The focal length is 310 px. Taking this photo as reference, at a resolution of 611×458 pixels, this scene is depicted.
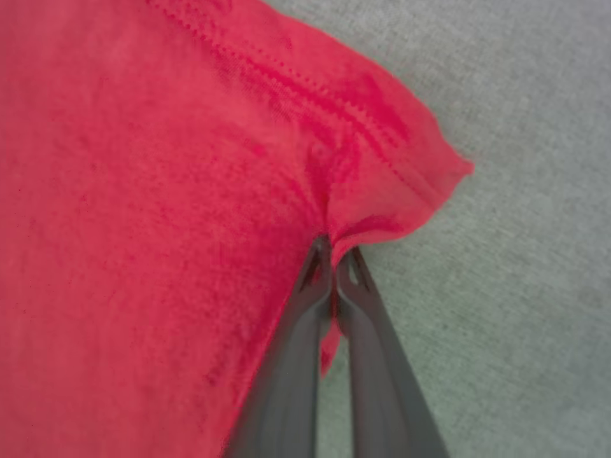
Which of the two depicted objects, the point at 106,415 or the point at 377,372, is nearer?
the point at 377,372

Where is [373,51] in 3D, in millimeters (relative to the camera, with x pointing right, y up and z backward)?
(22, 59, -100)

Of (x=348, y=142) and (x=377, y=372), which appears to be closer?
(x=377, y=372)

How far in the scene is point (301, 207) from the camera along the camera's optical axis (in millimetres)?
105

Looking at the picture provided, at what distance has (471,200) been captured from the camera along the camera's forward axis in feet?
0.34

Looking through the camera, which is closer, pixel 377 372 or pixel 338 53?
pixel 377 372

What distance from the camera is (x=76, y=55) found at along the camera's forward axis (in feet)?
0.34

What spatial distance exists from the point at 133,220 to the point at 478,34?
0.13 meters

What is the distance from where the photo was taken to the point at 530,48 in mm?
101

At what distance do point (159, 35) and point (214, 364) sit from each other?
110mm

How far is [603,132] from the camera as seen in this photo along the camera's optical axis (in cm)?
10.4

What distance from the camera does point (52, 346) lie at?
0.11 m

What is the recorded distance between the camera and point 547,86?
0.10 metres

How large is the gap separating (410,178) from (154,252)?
3.52 inches

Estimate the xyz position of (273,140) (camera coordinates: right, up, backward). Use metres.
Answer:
(-0.010, 0.029, -0.103)

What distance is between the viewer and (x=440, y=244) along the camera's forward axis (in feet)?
0.34

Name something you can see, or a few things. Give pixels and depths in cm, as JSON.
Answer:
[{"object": "garment", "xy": [116, 222], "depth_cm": 10.8}, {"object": "stitched hem", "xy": [370, 120], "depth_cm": 9.9}]

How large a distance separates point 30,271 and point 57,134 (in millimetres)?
47
